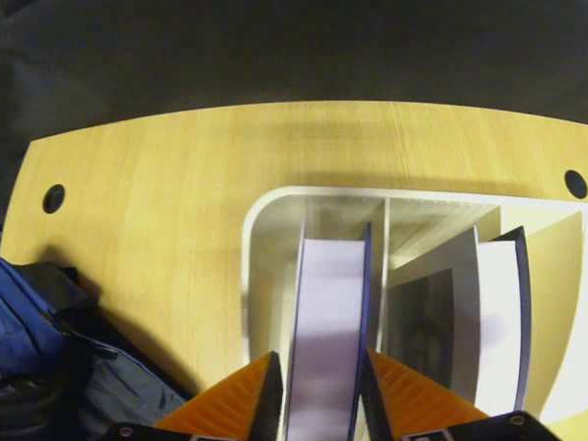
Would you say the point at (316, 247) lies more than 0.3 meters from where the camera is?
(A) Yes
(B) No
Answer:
B
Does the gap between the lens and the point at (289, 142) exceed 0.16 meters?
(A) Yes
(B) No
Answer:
A
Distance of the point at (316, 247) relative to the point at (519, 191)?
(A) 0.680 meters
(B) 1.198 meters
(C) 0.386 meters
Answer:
C
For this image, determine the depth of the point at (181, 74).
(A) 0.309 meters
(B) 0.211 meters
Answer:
A
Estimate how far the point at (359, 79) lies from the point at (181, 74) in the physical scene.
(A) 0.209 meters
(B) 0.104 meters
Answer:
A
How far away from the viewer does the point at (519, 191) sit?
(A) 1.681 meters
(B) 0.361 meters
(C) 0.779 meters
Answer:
B
